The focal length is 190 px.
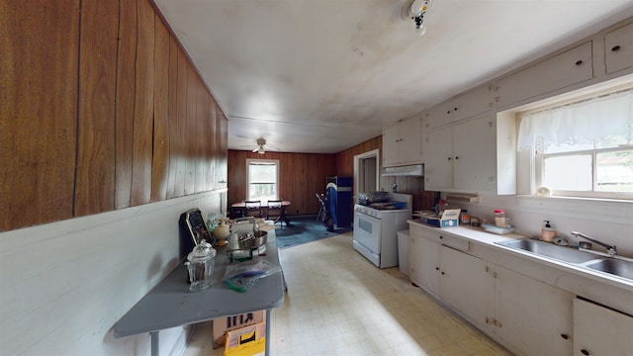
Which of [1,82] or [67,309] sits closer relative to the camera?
[1,82]

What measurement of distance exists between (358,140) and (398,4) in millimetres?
3924

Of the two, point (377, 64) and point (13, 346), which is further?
point (377, 64)

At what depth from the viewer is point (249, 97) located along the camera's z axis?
92.6 inches

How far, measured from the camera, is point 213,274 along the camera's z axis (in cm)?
132

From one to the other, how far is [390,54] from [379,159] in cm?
291

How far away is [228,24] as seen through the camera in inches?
49.0

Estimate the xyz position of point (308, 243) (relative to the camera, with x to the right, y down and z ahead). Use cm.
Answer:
(-19, 147, 428)

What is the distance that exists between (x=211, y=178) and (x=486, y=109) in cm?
318

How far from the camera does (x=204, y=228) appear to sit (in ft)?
5.93

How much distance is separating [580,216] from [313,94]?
2.70m

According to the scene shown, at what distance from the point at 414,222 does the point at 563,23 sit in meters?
2.15

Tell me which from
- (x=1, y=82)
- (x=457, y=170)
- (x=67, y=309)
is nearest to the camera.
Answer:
(x=1, y=82)

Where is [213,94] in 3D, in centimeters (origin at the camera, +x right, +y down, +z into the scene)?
(-122, -98, 225)

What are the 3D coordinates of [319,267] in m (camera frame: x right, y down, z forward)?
(0.06, 1.46, 3.13)

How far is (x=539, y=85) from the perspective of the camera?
1.66 m

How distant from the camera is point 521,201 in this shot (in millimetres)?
1980

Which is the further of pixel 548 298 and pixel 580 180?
pixel 580 180

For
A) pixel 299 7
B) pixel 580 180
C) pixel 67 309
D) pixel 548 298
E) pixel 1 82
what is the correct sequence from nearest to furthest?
1. pixel 1 82
2. pixel 67 309
3. pixel 299 7
4. pixel 548 298
5. pixel 580 180

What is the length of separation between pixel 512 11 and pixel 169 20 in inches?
83.6

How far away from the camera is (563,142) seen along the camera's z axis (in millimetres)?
1700

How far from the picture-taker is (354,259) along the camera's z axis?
344 centimetres

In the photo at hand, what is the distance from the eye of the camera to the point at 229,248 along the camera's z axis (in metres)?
1.61
